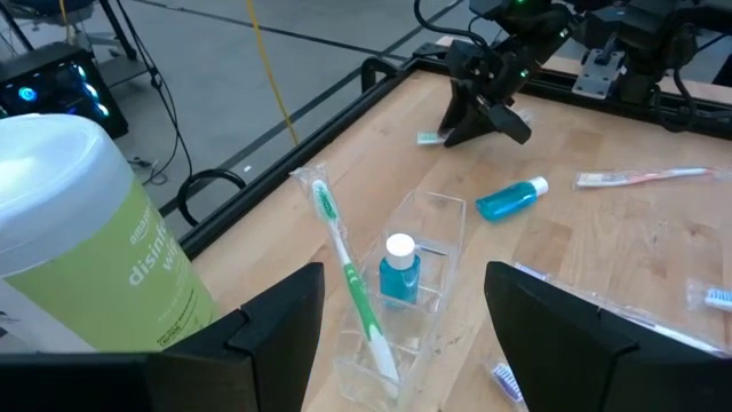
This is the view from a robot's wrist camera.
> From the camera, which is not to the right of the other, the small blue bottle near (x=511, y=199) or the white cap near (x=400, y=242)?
The white cap
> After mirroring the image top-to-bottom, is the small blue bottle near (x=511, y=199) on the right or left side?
Right
